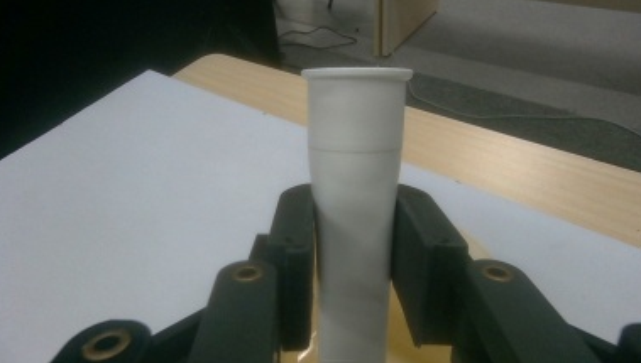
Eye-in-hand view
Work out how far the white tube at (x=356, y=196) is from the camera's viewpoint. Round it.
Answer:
0.08 m.
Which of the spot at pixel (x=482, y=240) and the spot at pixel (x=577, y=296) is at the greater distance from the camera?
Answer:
The spot at pixel (x=482, y=240).
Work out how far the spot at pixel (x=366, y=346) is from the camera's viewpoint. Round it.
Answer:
0.08 m.
